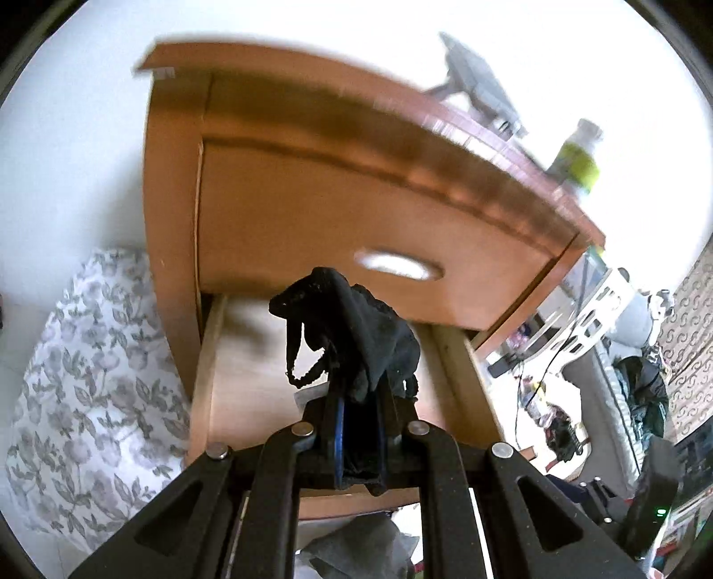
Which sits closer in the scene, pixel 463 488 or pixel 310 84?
pixel 463 488

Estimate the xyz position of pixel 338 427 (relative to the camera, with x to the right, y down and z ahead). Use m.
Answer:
(-0.005, 0.038, 0.079)

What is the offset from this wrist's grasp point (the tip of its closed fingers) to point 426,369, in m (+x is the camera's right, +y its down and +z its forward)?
(0.112, 0.066, 0.285)

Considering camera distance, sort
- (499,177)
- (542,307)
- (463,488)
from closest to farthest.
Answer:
(463,488), (499,177), (542,307)

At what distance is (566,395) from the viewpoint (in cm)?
68.6

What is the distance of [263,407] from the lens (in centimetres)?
28.4

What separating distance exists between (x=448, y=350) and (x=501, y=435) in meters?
0.170

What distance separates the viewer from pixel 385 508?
0.552ft

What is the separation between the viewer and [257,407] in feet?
0.922

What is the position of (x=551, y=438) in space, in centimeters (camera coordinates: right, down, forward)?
(60.7, 41.2, 61.2)

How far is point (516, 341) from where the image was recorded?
90.4 centimetres

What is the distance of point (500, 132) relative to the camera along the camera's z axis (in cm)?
16.9

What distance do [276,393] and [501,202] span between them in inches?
12.30

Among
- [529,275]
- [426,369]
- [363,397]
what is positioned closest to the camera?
[363,397]

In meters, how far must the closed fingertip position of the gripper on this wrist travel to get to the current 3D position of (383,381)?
0.029

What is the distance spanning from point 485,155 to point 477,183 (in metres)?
0.047

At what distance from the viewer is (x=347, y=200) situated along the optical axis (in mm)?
195

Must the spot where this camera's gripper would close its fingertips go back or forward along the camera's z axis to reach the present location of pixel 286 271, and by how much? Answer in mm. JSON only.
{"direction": "forward", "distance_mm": 107}

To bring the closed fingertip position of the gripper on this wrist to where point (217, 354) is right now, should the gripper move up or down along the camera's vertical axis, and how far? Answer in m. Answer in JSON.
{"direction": "down", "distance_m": 0.025}

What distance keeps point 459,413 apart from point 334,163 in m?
0.373

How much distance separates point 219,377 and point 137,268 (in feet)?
1.564

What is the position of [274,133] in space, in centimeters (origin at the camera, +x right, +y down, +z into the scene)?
(-5.2, -11.0, 14.4)

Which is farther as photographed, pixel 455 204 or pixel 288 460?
pixel 455 204

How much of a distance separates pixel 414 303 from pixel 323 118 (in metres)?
0.212

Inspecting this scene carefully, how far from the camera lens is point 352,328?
0.345 ft

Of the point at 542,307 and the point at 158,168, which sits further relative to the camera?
the point at 542,307

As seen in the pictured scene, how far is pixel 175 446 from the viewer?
33.0cm
